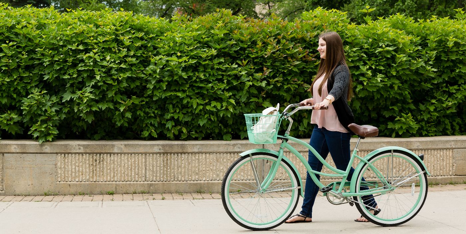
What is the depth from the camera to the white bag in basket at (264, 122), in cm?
839.1
